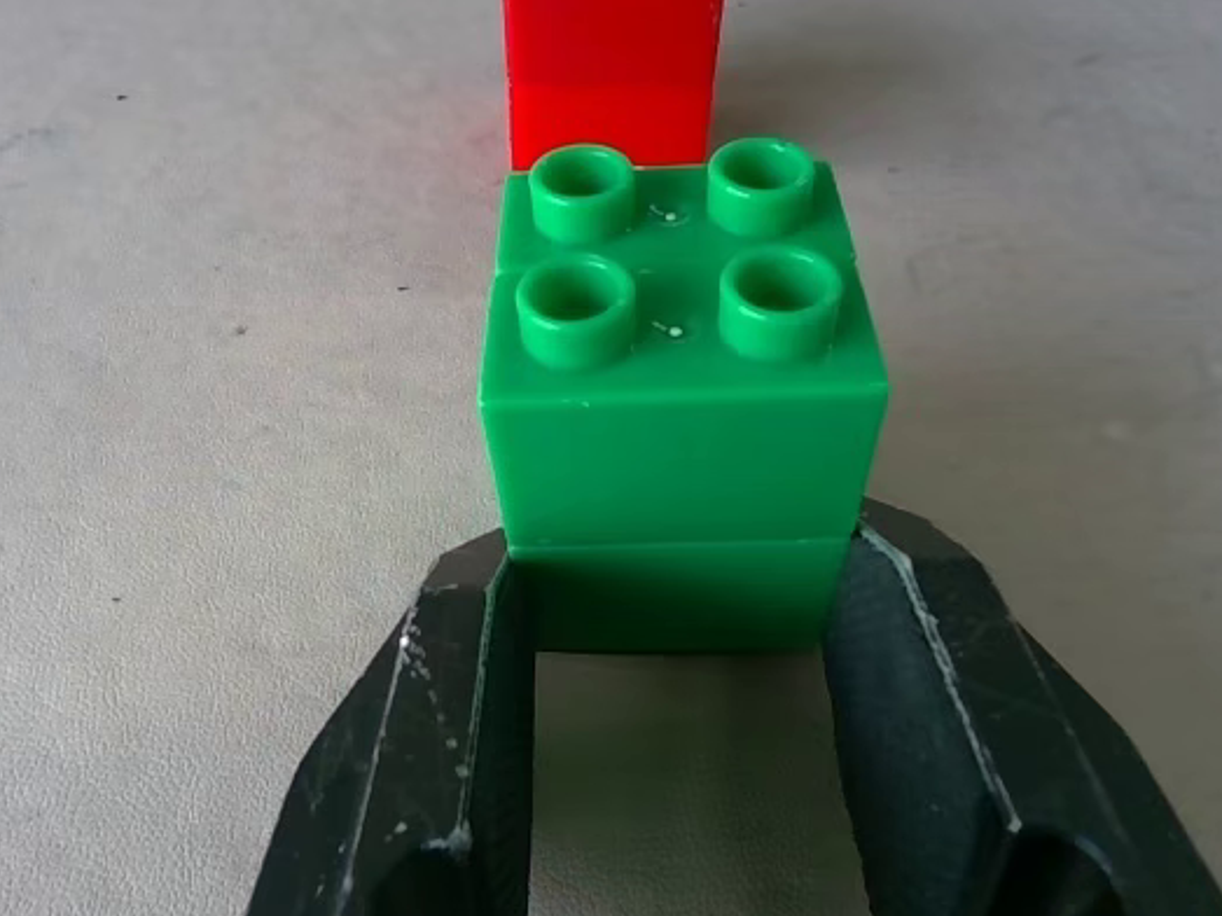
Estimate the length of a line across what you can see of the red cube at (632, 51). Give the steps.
Actual span ≈ 3.1 cm
Endpoints: (505, 51), (716, 51)
Span in pixels = 716 - 505 = 211 px
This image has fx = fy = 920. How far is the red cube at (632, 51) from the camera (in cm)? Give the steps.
Depth = focal length × actual span / span in pixels = 920 × 3.1 / 211 = 13.5 cm
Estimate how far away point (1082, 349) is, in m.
0.131
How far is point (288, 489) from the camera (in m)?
0.116
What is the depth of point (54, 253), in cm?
14.6
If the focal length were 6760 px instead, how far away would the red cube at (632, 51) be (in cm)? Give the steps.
Depth = focal length × actual span / span in pixels = 6760 × 3.1 / 211 = 99.3 cm
